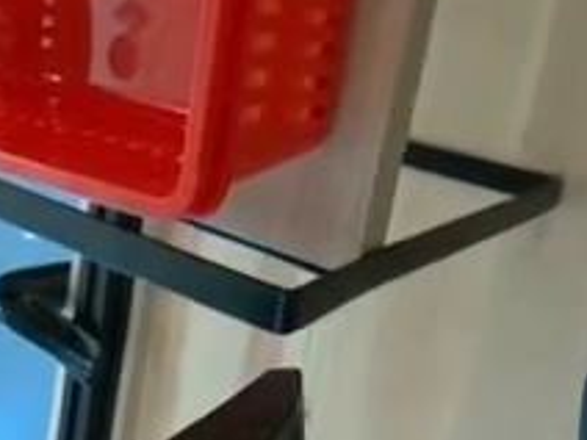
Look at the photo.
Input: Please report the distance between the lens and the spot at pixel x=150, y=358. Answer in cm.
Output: 46.7 cm
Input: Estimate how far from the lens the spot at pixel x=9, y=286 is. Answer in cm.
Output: 48.9 cm
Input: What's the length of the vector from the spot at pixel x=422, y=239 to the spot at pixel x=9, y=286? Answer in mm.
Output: 308 mm
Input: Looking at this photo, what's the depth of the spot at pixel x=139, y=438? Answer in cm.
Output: 47.5 cm
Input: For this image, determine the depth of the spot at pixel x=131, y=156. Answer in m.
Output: 0.201 m
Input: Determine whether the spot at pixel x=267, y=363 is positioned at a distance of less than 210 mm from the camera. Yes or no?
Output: No
